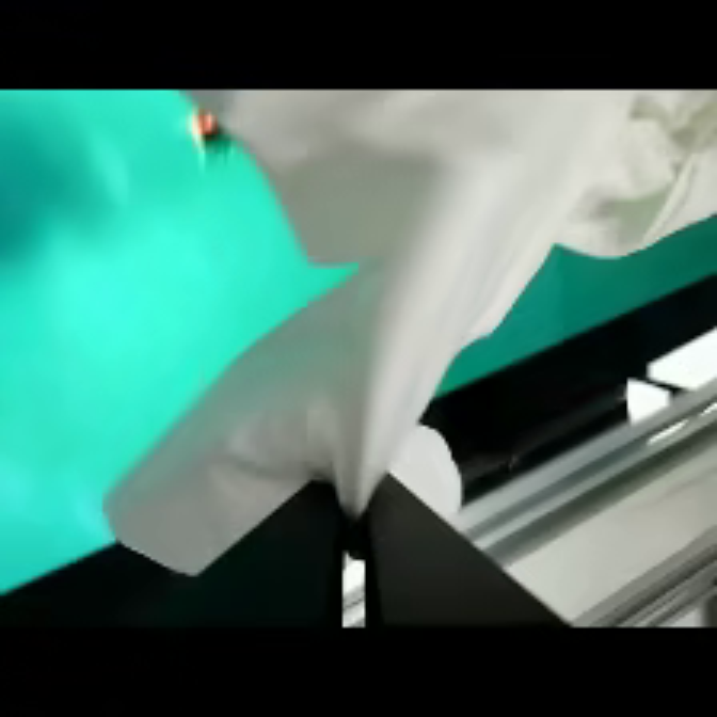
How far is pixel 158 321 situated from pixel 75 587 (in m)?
0.131

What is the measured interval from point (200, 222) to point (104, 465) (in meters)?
0.116

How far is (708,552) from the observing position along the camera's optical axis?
1.749 ft

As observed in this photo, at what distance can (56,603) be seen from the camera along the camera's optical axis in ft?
1.164

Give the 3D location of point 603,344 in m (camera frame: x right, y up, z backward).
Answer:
(0.162, 0.016, -0.462)

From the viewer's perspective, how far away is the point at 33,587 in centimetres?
34.8

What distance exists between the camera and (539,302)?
1.417ft

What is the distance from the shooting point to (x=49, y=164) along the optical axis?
0.996 ft

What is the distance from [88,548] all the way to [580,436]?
0.967 ft

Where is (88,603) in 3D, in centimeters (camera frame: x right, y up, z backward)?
(-11.6, -11.0, -36.2)

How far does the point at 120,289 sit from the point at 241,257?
5.5 cm

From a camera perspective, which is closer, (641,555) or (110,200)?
(110,200)

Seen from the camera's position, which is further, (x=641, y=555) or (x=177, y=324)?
(x=641, y=555)

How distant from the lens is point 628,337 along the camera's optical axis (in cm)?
47.0

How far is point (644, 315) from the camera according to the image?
1.546 ft

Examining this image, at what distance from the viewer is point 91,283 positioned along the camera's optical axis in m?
0.320

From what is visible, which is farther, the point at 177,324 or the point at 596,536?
the point at 596,536

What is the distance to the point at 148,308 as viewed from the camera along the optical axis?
1.093ft

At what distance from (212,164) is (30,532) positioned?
17.9 cm

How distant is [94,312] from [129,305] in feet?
0.049

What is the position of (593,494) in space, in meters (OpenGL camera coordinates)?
(0.165, -0.079, -0.490)
